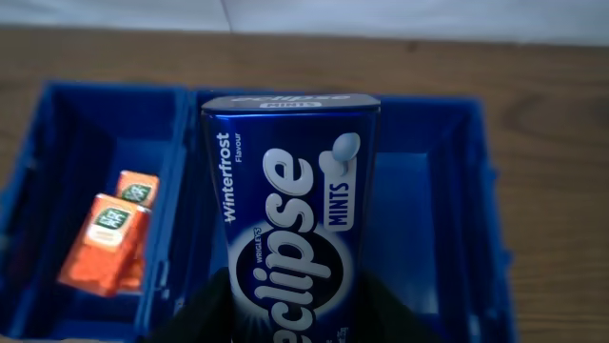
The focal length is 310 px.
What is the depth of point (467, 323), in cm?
19.7
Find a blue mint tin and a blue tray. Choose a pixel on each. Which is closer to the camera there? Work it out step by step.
Blue mint tin: at (290, 143), depth ≈ 6.5 cm
Blue tray: at (108, 129), depth ≈ 26.0 cm
Depths: 6.5 < 26.0
Answer: blue mint tin
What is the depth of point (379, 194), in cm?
27.0
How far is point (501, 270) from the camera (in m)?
0.173
